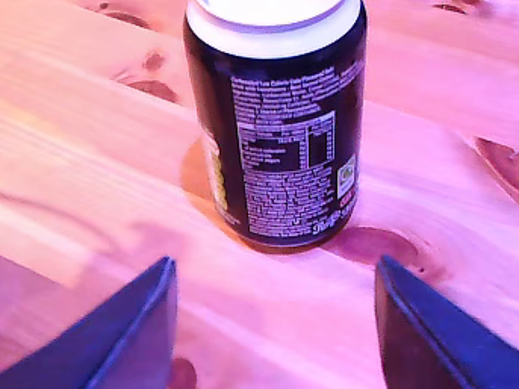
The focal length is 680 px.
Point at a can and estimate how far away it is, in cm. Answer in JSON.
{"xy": [276, 21], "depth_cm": 21.2}
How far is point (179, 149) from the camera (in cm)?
33.5
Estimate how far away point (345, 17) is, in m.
0.219
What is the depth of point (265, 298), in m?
0.272
